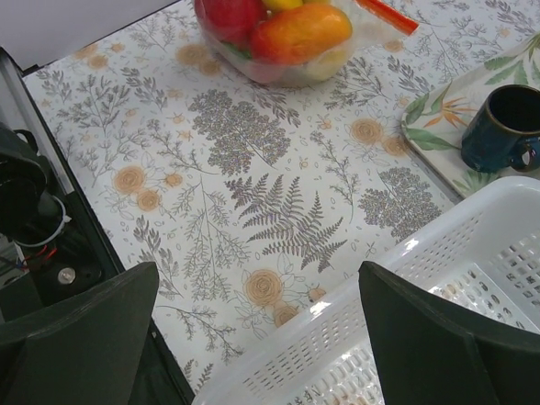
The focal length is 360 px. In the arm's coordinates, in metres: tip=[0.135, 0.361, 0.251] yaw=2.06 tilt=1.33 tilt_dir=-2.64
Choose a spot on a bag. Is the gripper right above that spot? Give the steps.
Bag: at (278, 36)
Where the gripper would land: (275, 346)
Gap right in the image: about 0.012 m
Gap up in the image: about 0.304 m
Image right, in the arm's axes = (cos(yaw), sin(yaw)) = (cos(2.06), sin(2.06)) = (-0.470, 0.883)
Image up, in the arm's axes = (-sin(yaw), cos(yaw)) = (-0.883, -0.470)
Move = gap right * image right + gap up * image up = 0.012 * (-0.470, 0.883) + 0.304 * (-0.883, -0.470) = (-0.274, -0.132) m
New position = tip + move = (0.135, 0.361) + (-0.274, -0.132) = (-0.139, 0.229) m
Distance to move = sqrt((-0.274)^2 + (-0.132)^2) = 0.304 m
Lined up (within 0.02 m)? 0.304 >= 0.02, so no
